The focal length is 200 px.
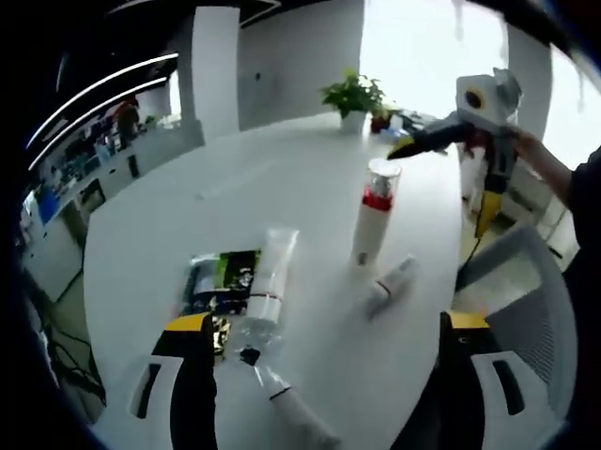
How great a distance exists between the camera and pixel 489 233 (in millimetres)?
1489

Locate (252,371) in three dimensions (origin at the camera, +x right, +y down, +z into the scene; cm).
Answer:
(-7.9, 16.5, 18.0)

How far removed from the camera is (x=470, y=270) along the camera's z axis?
273mm

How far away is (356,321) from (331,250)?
0.423 feet

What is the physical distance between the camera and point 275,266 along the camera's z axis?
0.273 m

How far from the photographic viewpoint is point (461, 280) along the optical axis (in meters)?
0.286

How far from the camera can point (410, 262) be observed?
0.275 metres

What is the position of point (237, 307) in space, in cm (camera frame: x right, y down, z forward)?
(-11.3, 10.6, 24.3)

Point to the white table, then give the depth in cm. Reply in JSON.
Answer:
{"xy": [272, 187], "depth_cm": 48.6}

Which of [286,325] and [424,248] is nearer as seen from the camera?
[286,325]

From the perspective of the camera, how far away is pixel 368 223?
0.238 meters

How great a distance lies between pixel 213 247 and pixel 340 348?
0.889ft

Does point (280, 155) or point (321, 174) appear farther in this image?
point (280, 155)

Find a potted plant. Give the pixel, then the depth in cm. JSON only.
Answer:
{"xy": [353, 97], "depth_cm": 84.6}

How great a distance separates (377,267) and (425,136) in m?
0.209

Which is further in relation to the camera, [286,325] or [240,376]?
[286,325]

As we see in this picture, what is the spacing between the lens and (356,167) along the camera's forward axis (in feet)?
1.957

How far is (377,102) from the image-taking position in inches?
34.10

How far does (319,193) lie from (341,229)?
0.441 feet
